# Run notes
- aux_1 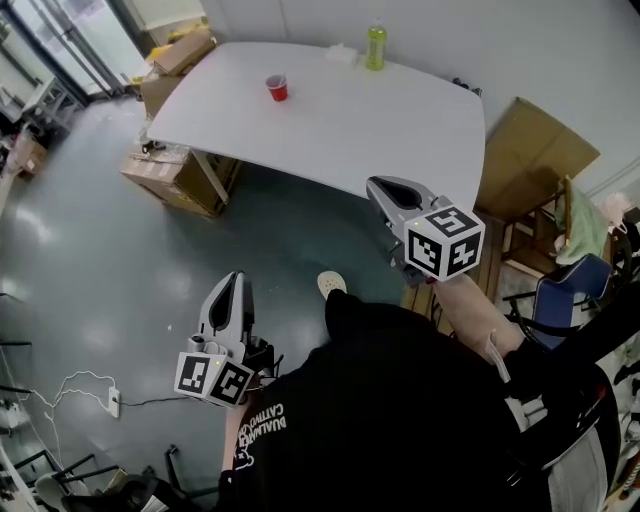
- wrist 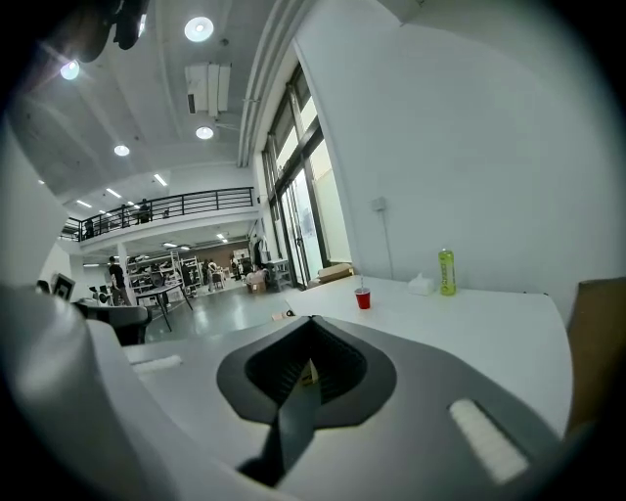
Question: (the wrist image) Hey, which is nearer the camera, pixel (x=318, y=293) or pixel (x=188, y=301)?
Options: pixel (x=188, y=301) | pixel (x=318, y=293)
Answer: pixel (x=318, y=293)

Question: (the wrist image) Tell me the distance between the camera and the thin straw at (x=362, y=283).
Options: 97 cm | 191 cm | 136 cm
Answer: 97 cm

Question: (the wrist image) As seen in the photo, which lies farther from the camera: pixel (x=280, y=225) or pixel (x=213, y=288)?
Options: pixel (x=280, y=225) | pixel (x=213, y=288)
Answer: pixel (x=213, y=288)

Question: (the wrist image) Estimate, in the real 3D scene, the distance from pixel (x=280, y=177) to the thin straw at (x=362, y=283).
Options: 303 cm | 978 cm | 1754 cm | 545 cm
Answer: 303 cm

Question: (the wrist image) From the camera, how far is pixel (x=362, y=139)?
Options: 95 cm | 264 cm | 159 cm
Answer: 95 cm

